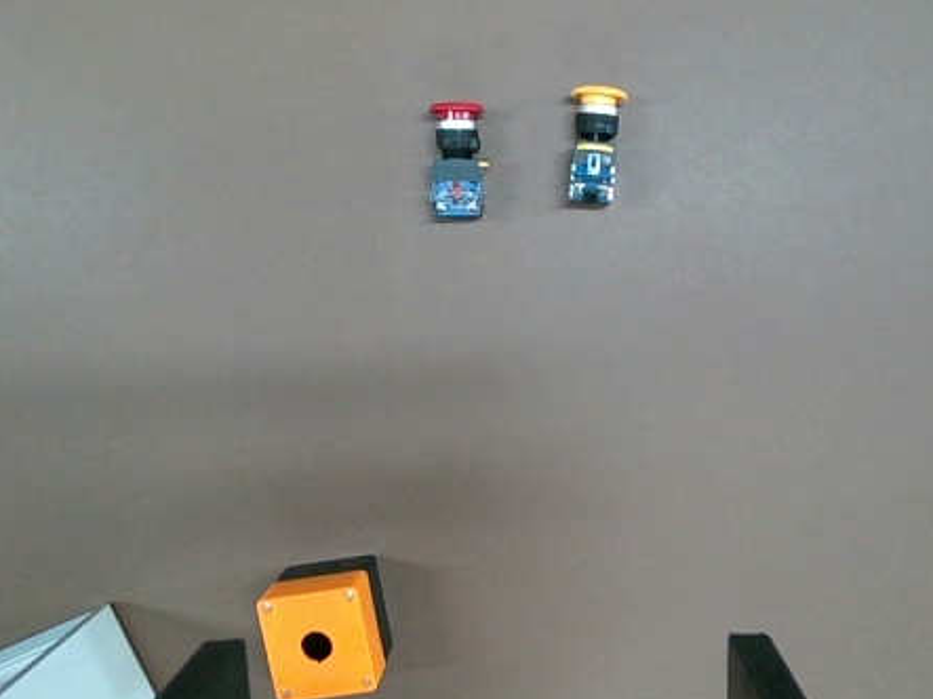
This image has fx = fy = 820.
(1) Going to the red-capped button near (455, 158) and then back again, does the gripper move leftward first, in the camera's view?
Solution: Yes.
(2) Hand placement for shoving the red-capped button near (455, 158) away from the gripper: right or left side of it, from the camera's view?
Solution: Right.
